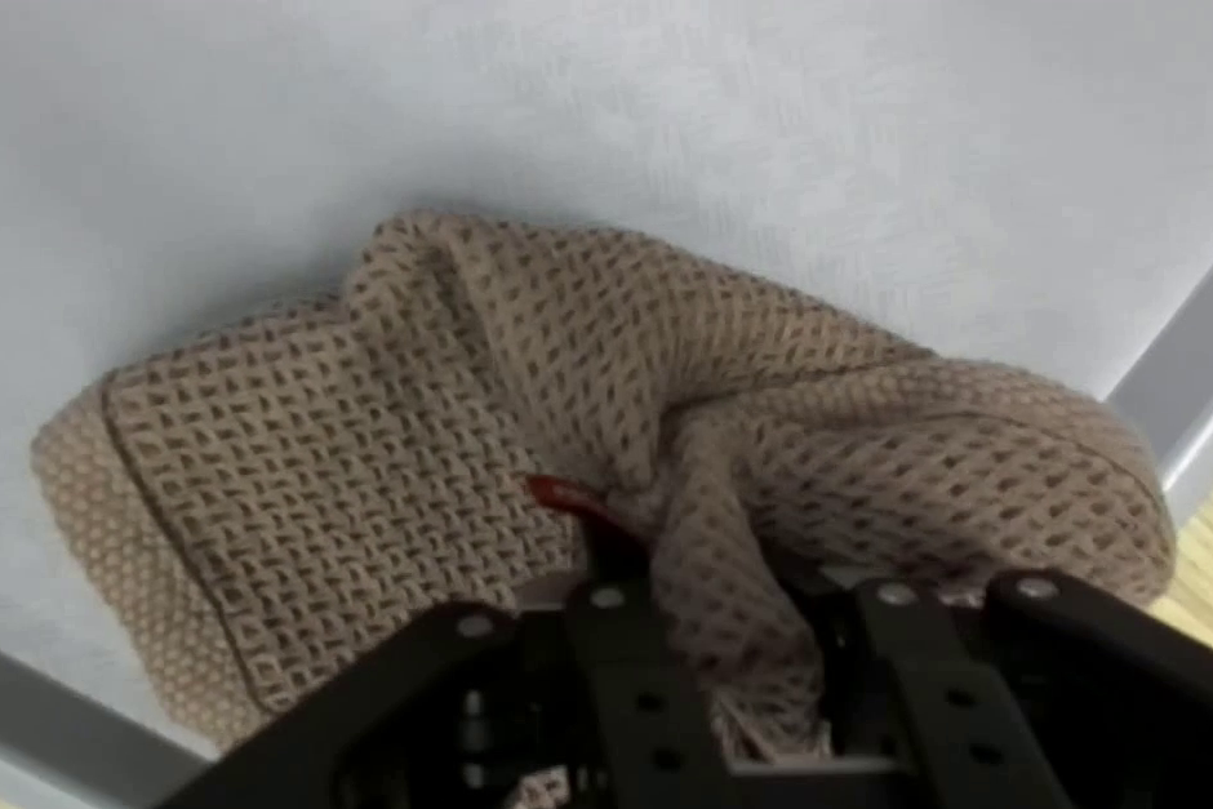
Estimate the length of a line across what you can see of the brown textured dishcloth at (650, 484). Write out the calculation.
Actual span ≈ 18.3 cm
Edges: (37, 477), (1157, 491)
Span in the image = √((1157 − 37)² + (491 − 477)²) = 1120 px
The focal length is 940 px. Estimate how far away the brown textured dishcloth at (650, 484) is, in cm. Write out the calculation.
Depth = focal length × actual span ÷ span in the image = 940 × 18.3 ÷ 1120 = 15.4 cm
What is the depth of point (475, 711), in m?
0.116
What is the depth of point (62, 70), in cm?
17.5
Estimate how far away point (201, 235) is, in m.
0.183
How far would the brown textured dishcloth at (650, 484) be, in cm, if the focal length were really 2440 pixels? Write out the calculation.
Depth = focal length × actual span ÷ span in the image = 2440 × 18.3 ÷ 1120 = 39.9 cm
